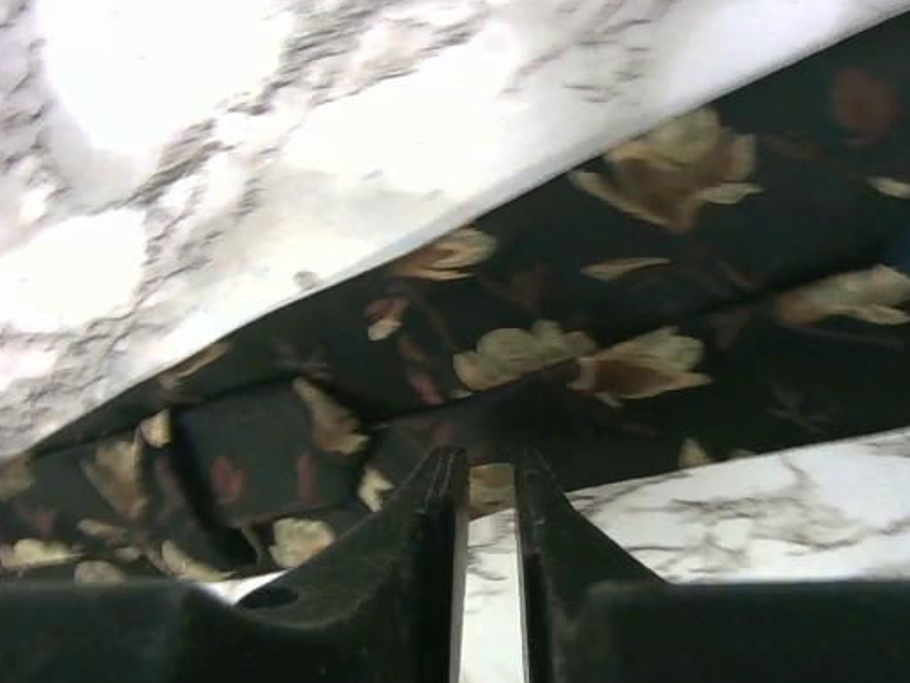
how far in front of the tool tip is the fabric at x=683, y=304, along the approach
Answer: around 2.0 cm
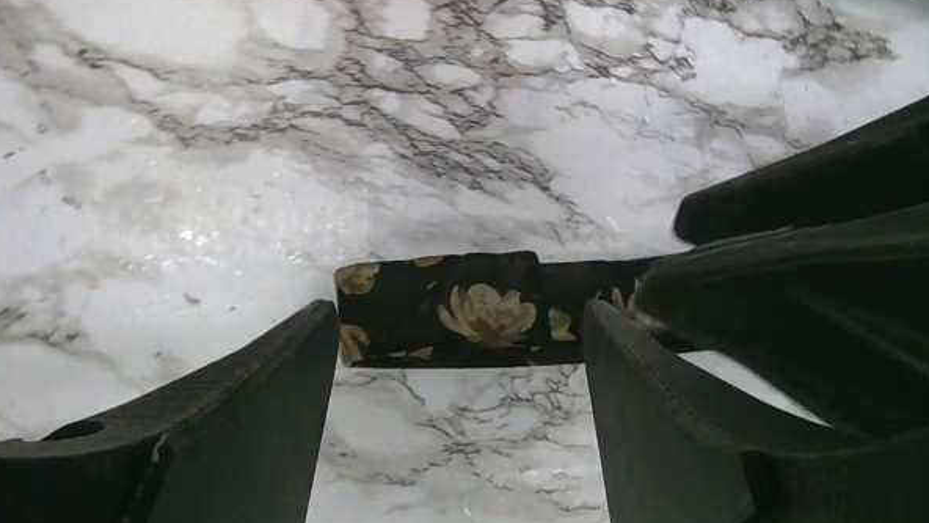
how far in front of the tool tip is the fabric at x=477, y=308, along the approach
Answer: around 3.9 cm
